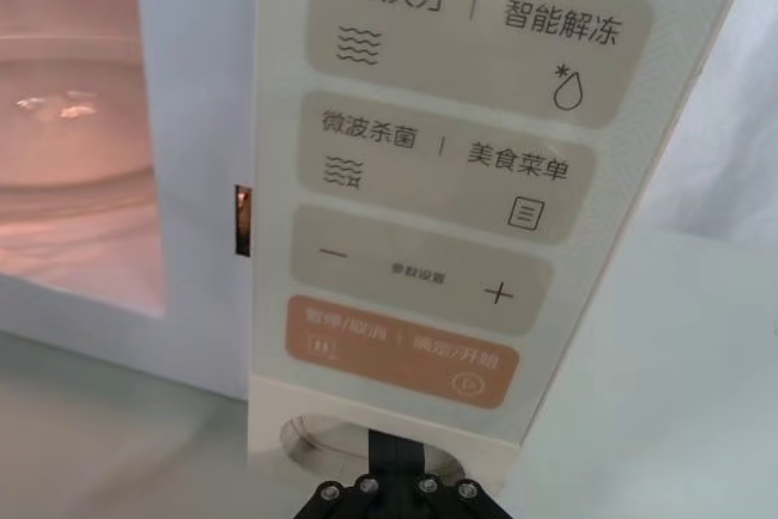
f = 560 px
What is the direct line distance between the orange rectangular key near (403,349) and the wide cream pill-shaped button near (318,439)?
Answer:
5.1 cm
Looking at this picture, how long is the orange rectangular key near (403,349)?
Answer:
5.9 cm
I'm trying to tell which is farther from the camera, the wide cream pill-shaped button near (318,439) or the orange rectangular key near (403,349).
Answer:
the wide cream pill-shaped button
